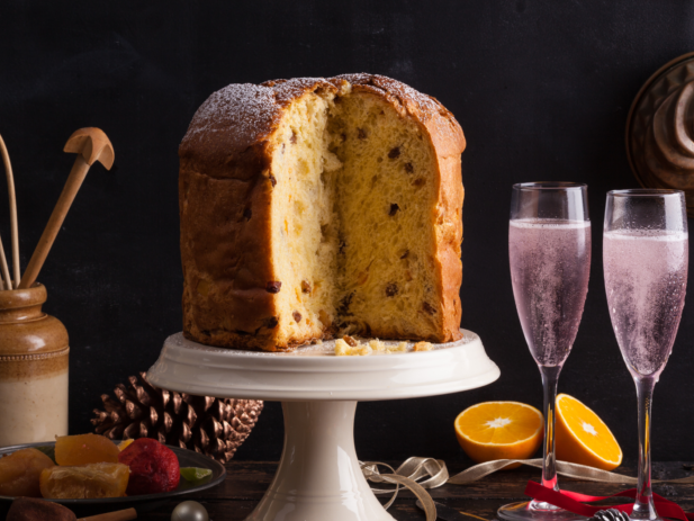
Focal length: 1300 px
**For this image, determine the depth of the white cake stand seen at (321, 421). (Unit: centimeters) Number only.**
86

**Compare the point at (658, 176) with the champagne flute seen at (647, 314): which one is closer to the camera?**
champagne flute seen at (647, 314)

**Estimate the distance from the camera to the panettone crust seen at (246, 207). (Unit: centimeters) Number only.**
83

